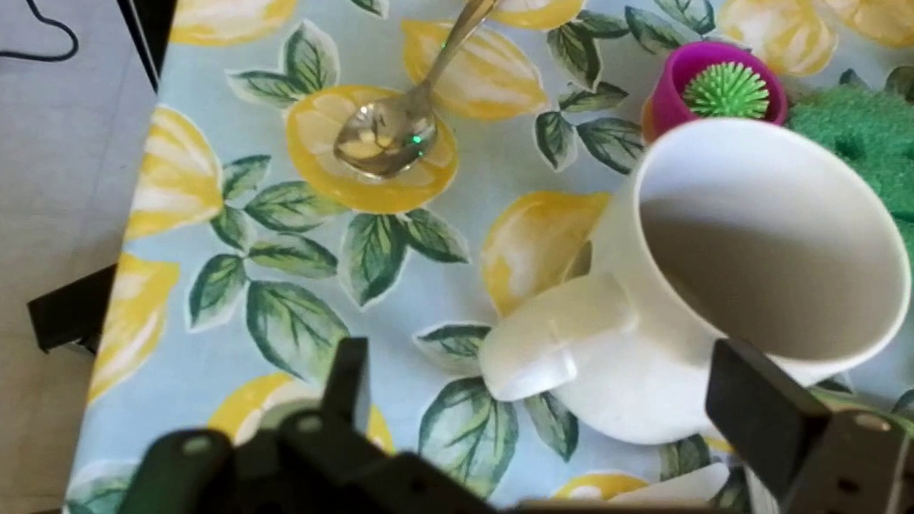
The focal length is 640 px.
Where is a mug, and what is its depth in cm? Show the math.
Pixel: (629, 390)
Endpoints: (605, 435), (840, 161)
Apparent size = √((840 − 605)² + (435 − 161)²) = 361 px
Actual size ≈ 12.0 cm
Distance from the camera = focal length × actual size ÷ apparent size = 640 × 12.0 ÷ 361 = 21.3 cm
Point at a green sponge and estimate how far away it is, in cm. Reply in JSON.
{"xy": [898, 154], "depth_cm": 28.7}
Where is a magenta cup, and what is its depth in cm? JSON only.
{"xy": [670, 94], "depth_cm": 29.2}
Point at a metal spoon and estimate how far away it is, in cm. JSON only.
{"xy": [390, 133], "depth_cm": 27.4}
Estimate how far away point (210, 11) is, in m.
0.32
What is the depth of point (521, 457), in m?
0.24
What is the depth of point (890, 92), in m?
0.36
